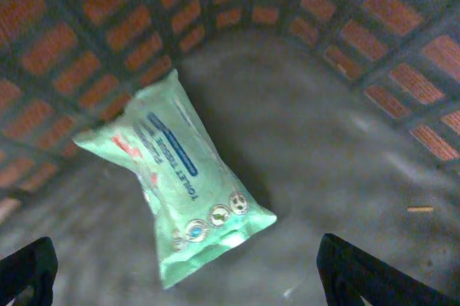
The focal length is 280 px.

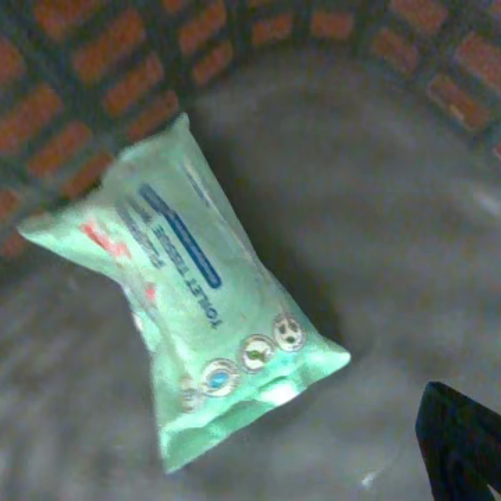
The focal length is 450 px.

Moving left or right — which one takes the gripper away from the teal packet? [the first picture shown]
right
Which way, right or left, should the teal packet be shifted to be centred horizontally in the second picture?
right
